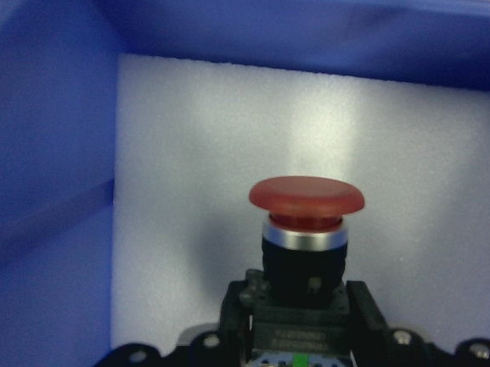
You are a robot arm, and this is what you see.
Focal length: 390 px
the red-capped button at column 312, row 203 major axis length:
38 millimeters
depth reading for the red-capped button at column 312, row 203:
130 millimeters
